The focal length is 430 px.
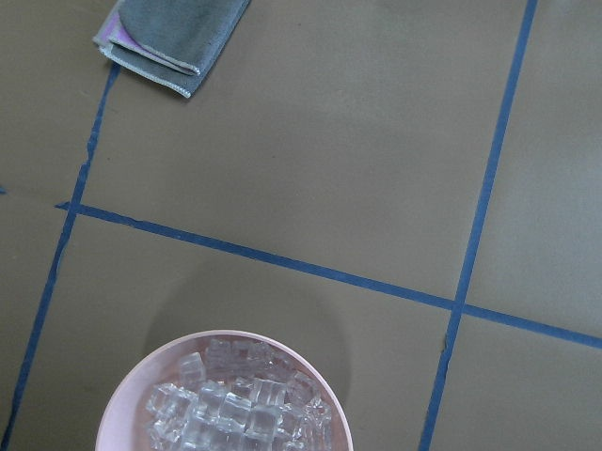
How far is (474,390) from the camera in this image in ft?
1.402

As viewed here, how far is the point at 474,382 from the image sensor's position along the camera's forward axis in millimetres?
428

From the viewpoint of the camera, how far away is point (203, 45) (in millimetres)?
438

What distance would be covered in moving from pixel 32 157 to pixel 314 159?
11.58 inches

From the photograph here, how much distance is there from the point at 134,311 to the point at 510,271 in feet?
1.244

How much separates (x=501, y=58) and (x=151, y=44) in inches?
14.19

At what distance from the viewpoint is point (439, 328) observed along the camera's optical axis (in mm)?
432

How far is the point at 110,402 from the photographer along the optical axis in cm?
33.9

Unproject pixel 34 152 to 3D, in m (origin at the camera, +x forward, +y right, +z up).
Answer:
(0.453, -0.280, 0.075)

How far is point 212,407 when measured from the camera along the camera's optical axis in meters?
0.372

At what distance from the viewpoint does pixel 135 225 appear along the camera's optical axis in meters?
0.446

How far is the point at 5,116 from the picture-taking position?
1.497ft

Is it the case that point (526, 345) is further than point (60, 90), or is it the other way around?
point (60, 90)

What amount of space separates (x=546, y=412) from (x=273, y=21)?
0.483 meters

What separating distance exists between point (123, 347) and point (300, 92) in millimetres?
316

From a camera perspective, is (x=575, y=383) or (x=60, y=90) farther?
(x=60, y=90)

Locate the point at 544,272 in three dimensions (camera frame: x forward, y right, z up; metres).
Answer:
(0.434, 0.241, -0.048)

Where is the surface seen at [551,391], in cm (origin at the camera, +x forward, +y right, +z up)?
(42.5, 24.5, -16.4)

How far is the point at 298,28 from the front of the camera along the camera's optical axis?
456mm

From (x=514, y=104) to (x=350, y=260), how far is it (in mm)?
232
